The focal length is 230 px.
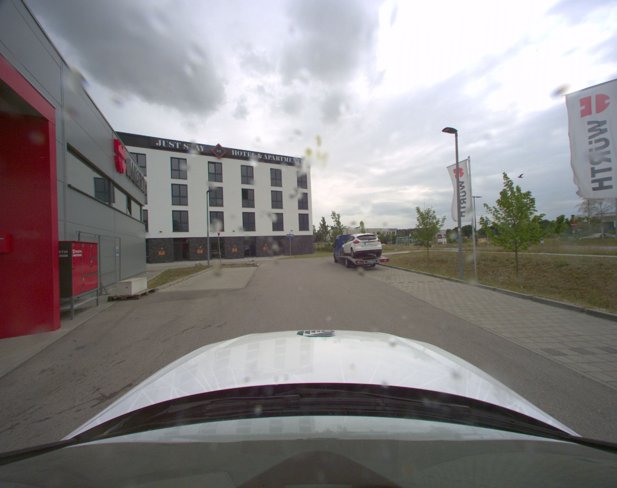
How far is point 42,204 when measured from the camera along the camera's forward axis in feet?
14.3

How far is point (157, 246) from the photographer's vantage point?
26.6m

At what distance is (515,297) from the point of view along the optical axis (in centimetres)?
613

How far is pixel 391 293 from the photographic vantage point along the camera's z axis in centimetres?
700

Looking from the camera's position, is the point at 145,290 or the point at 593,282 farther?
the point at 593,282

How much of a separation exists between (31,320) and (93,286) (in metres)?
2.76

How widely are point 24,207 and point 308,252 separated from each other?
103ft

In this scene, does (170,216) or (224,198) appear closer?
(170,216)

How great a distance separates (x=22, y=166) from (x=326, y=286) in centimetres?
784

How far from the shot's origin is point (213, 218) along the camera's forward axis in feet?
97.7

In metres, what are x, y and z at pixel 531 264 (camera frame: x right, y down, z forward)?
(12.30, 1.19, 12.99)

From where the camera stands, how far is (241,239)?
30853 millimetres

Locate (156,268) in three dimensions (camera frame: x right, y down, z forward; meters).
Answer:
(-13.99, 2.27, 20.68)

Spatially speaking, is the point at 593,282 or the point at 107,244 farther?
the point at 593,282

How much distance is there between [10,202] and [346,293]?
7.57 meters

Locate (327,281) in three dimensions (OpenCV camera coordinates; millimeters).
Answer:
(597, 1595, 9635)

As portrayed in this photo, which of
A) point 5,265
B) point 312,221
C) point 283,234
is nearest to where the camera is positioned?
point 5,265

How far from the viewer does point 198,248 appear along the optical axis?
2853 cm

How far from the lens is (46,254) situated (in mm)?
4382

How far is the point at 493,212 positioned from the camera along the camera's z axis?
11.7 meters

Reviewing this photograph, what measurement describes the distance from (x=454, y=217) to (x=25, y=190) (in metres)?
18.8

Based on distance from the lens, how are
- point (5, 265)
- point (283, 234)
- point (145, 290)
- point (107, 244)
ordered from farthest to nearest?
point (283, 234) → point (107, 244) → point (145, 290) → point (5, 265)

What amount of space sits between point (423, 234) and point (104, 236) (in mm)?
18080
